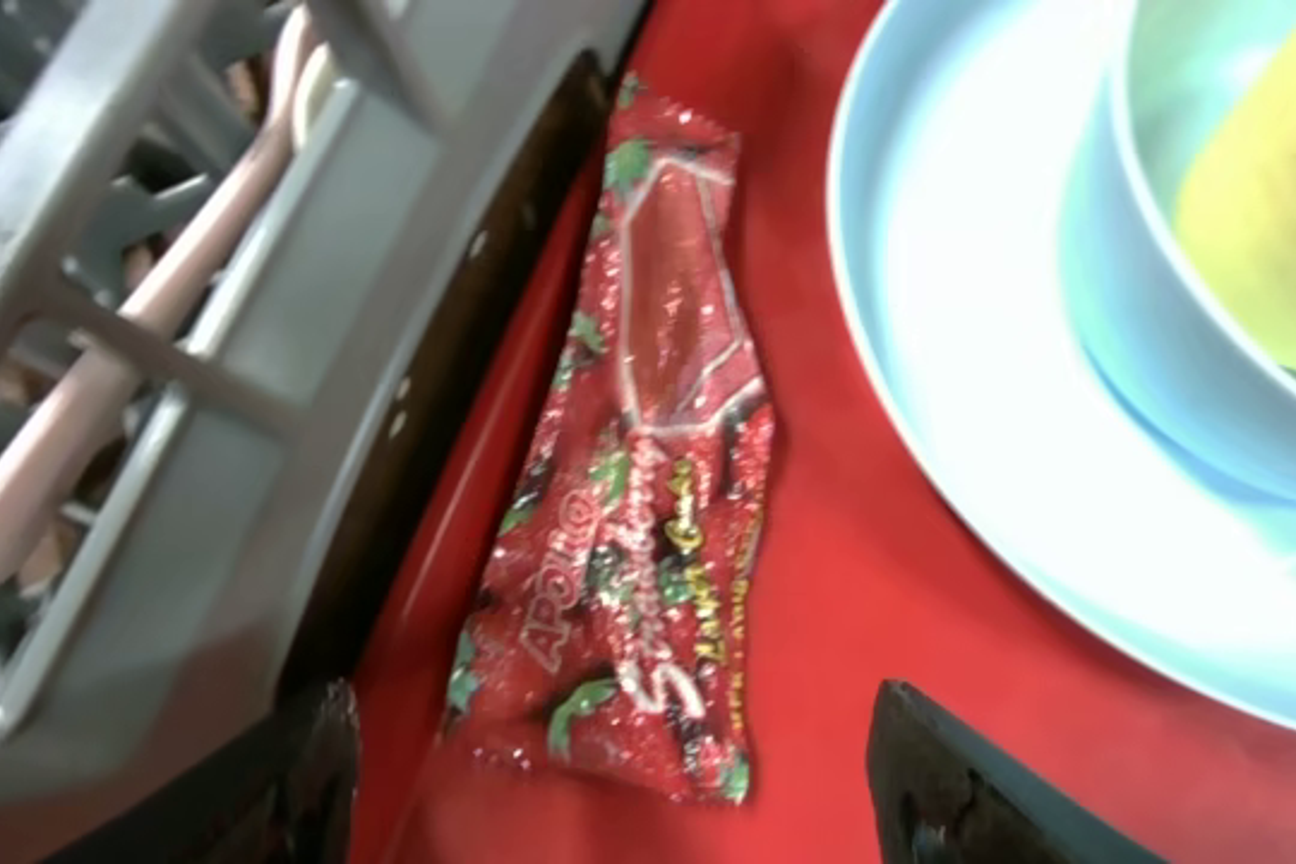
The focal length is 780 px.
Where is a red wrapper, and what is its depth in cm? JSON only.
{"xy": [596, 682], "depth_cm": 14.2}
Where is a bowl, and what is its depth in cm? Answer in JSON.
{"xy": [1282, 430], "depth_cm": 12.9}
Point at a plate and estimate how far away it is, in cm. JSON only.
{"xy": [1220, 577], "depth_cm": 14.0}
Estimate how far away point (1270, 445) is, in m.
0.133
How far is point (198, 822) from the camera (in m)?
0.060
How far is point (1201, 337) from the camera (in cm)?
12.9
